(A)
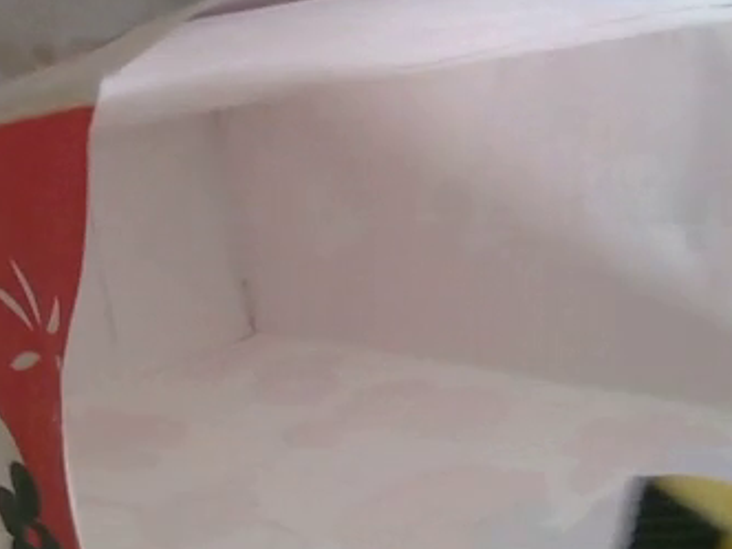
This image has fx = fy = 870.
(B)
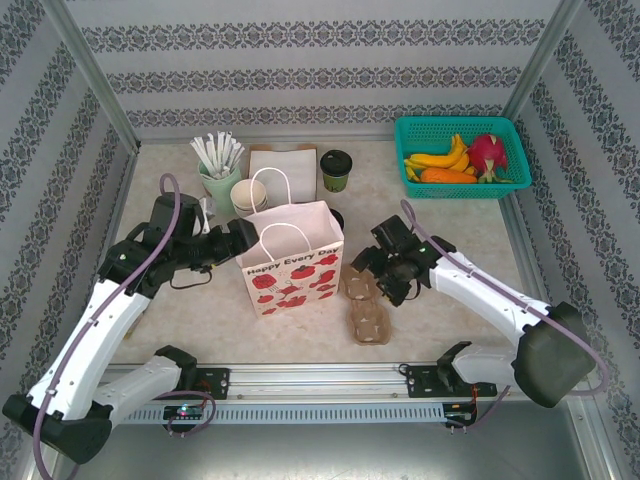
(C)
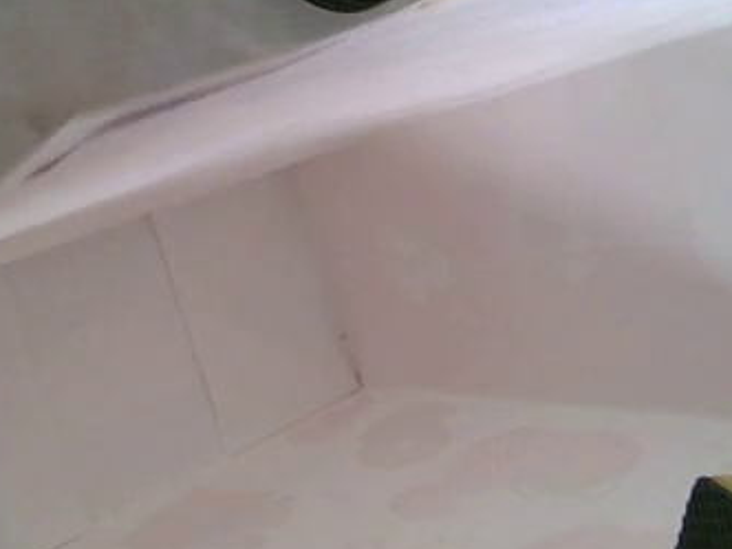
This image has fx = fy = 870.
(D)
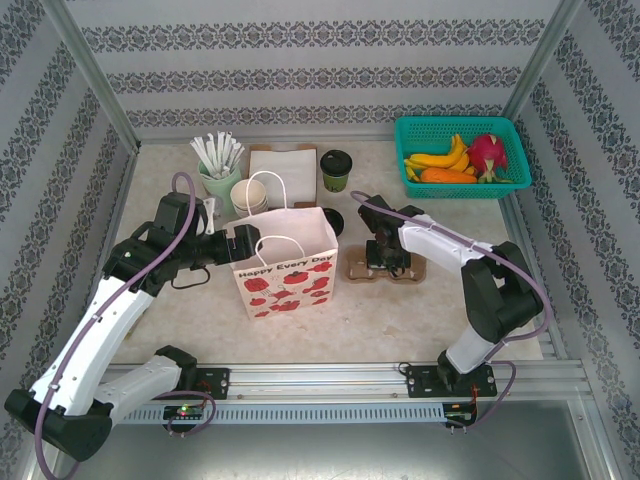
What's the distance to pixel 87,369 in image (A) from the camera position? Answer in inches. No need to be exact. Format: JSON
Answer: {"value_in": 14}
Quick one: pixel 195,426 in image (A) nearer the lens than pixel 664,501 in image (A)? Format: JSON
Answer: {"value": false}
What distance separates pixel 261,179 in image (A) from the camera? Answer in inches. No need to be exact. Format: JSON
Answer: {"value_in": 15}
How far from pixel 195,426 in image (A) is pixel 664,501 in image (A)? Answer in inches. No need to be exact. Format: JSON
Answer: {"value_in": 10}
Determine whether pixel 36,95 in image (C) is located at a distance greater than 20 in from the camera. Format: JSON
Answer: {"value": false}
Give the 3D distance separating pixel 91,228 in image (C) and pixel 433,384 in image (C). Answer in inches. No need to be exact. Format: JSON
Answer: {"value_in": 6}
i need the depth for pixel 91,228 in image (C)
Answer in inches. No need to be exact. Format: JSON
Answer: {"value_in": 12}
